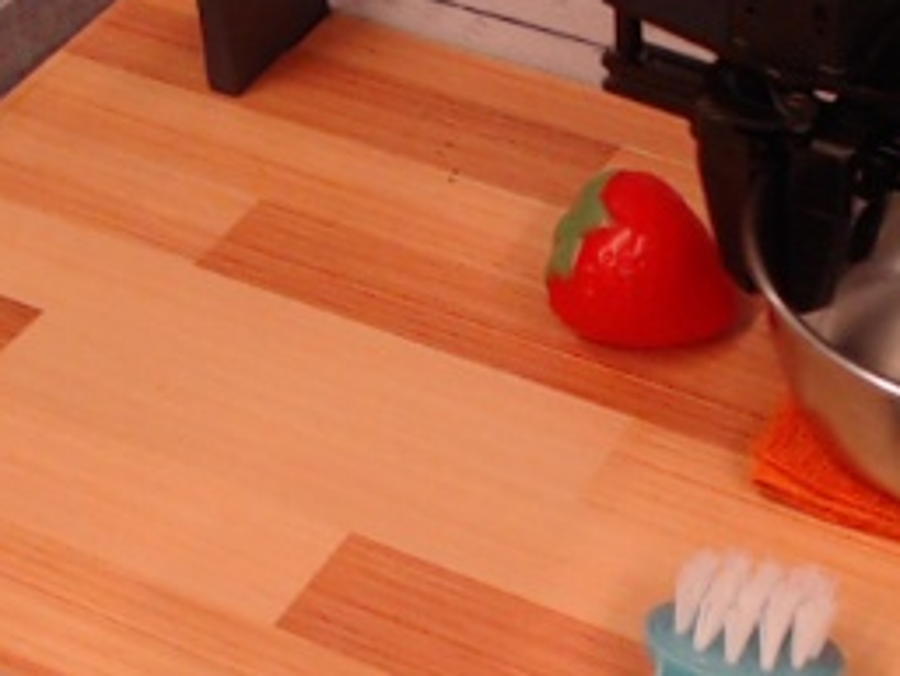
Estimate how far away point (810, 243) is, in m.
0.478
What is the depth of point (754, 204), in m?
0.489
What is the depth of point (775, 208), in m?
0.502
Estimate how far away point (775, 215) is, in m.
0.503
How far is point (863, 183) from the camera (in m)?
0.460
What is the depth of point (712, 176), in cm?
48.1
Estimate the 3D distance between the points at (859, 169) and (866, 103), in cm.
1.5
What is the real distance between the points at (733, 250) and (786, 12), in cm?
6.9
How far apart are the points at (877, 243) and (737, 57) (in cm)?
6.5
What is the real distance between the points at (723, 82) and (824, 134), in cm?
2.6
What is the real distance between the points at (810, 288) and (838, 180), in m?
0.036
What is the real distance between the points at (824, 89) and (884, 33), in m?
0.020
